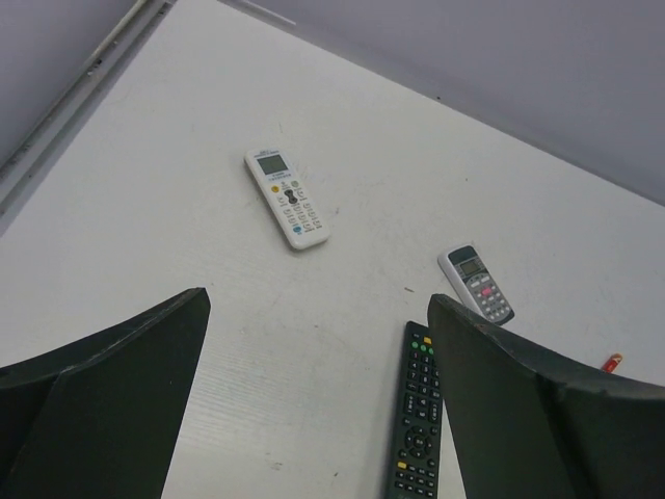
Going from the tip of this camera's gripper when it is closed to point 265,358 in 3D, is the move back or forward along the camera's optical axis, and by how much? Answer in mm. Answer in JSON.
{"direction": "forward", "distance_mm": 232}

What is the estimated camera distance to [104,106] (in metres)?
0.444

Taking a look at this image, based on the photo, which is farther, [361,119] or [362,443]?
[361,119]

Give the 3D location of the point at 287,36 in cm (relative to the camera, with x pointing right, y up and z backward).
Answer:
(-6.4, 32.2, -60.2)

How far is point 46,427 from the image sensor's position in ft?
0.223

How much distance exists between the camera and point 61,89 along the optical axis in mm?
452

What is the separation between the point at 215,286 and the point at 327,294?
0.115m

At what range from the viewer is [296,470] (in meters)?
0.347

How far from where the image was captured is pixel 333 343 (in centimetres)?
41.1

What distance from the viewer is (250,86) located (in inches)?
20.92

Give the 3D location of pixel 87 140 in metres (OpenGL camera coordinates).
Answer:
(-0.252, 0.117, -0.419)

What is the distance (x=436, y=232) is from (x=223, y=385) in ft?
1.048

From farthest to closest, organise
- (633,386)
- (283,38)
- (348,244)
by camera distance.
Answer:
(283,38)
(348,244)
(633,386)

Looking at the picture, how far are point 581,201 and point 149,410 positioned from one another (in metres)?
0.736

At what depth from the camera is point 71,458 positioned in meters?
0.075

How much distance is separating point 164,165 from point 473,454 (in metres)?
0.422

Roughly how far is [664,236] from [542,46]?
40.1cm

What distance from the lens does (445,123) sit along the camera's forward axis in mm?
636

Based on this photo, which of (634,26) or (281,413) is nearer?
(281,413)

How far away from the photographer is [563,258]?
0.586m

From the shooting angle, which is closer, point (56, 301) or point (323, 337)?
point (56, 301)

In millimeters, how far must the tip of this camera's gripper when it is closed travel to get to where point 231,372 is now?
248

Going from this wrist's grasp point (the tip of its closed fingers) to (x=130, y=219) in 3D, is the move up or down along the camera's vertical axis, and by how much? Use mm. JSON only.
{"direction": "up", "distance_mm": 51}

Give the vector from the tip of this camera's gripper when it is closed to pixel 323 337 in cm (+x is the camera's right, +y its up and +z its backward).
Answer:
(-0.2, -6.6, -26.1)

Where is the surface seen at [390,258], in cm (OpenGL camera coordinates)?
(7.0, -0.5, -48.2)

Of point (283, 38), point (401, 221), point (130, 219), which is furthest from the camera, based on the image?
point (283, 38)
